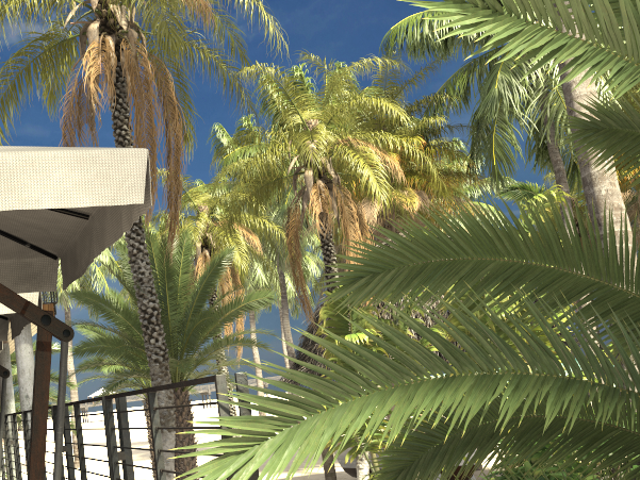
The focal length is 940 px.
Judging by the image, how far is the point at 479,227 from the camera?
3804 millimetres

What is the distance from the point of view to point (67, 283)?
5.46 meters

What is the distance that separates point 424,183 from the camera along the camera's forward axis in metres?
27.0

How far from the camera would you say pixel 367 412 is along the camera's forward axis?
8.17 feet

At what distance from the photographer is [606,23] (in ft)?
7.84

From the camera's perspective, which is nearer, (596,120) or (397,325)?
(596,120)

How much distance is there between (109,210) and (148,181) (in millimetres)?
780

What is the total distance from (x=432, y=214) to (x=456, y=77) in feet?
83.8

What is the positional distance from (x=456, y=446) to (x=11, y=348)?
25.0m

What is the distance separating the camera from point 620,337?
17.7 feet

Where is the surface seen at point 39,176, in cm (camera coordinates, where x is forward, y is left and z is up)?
(334, 99, 23)

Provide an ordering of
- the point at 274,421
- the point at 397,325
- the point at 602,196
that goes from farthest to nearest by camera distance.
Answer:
1. the point at 397,325
2. the point at 602,196
3. the point at 274,421

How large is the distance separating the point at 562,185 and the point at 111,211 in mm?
24250

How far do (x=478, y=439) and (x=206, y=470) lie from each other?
2.06 m

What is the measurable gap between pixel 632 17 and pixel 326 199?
17406 mm

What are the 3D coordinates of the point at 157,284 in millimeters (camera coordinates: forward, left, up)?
(19252, 3342, -919)

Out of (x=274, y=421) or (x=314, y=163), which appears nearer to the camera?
(x=274, y=421)

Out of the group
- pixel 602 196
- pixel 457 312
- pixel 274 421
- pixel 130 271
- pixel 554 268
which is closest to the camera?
pixel 274 421

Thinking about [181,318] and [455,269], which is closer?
[455,269]

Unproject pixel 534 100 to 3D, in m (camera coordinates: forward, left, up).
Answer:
(26.73, -5.96, 3.88)

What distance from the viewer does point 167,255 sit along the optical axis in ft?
58.0

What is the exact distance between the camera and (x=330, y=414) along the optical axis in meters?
2.56

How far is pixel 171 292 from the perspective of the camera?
19.2m
